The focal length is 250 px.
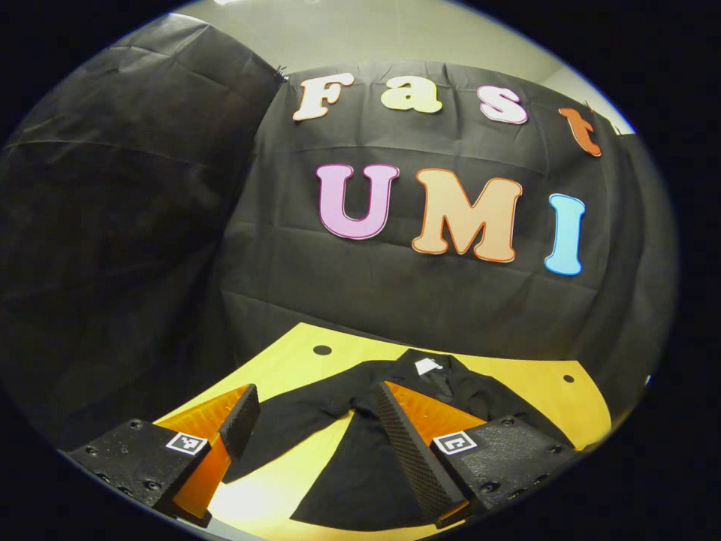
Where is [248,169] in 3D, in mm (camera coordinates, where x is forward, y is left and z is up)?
(843, 455, 496)

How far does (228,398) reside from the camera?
0.332 ft

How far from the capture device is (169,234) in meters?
0.554

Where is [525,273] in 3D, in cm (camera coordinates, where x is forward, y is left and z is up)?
(60.3, -51.4, -0.9)

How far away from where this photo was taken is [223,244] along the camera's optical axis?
2.813 feet

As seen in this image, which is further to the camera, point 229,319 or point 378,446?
point 229,319

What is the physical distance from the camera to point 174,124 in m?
0.420

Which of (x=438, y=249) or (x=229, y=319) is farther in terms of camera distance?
(x=229, y=319)

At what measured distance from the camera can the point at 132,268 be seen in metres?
0.423

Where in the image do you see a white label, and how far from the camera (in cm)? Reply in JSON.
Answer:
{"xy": [427, 366], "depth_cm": 53.9}

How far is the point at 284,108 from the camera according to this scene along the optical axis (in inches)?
32.04

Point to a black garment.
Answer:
(358, 465)

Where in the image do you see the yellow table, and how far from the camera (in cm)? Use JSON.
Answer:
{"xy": [291, 360], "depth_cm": 52.6}

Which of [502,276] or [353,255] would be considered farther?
[353,255]

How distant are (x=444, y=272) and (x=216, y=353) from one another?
965mm

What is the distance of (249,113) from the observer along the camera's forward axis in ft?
2.382

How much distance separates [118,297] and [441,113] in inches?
46.76

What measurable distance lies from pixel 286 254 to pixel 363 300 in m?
0.345

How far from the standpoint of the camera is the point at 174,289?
603mm

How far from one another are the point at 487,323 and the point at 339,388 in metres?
0.493
